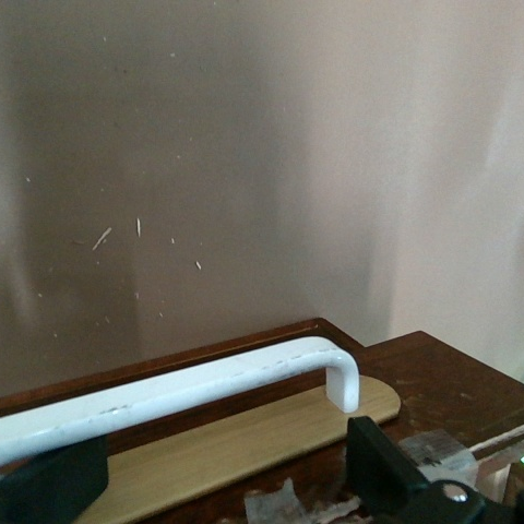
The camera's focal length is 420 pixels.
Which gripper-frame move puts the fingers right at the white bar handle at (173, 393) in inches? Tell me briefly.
Estimate: 0.5 inches to the left, 1.1 inches up and 1.4 inches back.
